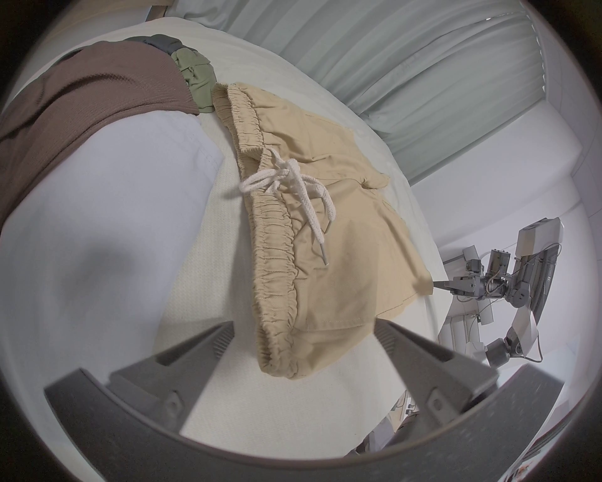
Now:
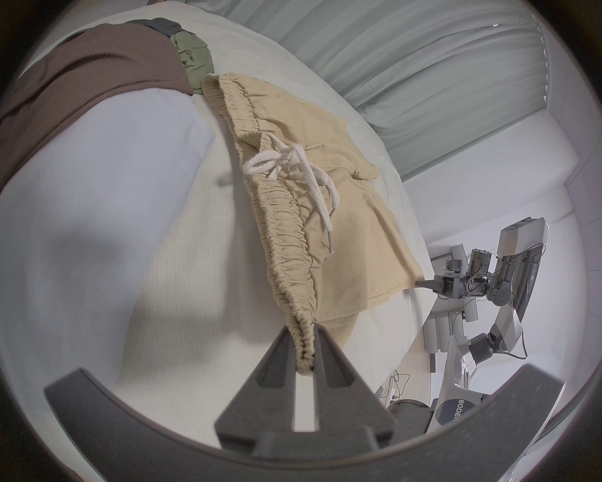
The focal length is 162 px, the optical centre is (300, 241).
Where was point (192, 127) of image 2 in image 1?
[200, 150]
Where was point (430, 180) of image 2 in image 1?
[438, 182]
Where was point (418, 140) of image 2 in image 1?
[423, 143]
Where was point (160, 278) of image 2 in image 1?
[177, 313]
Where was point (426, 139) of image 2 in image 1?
[431, 141]
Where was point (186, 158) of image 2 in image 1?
[196, 184]
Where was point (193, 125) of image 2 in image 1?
[201, 148]
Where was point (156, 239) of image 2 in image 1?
[170, 274]
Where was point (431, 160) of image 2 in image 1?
[437, 162]
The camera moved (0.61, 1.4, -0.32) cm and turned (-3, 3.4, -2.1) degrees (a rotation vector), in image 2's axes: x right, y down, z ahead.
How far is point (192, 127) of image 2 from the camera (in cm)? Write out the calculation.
Match in image 1: (200, 150)
Lens distortion: too large to triangulate
Depth ≈ 11.0 cm
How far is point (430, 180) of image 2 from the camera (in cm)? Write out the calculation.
Match in image 1: (438, 182)
Lens distortion: too large to triangulate
Depth ≈ 160.5 cm
